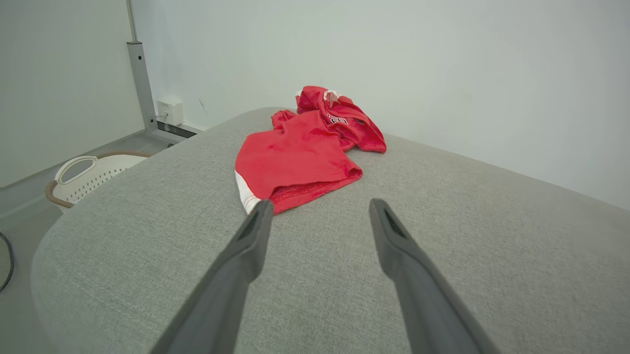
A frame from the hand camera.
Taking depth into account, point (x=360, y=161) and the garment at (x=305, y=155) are 8.1 centimeters apart.
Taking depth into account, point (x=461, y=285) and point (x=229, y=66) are 88.2 centimeters apart.
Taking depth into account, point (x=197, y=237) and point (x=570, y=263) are 35.4 centimeters apart.
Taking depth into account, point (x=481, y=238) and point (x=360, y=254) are 12.8 centimeters apart.
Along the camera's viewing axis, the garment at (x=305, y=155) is 29.2 centimeters out.
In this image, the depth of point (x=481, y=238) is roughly 23.3 centimeters.
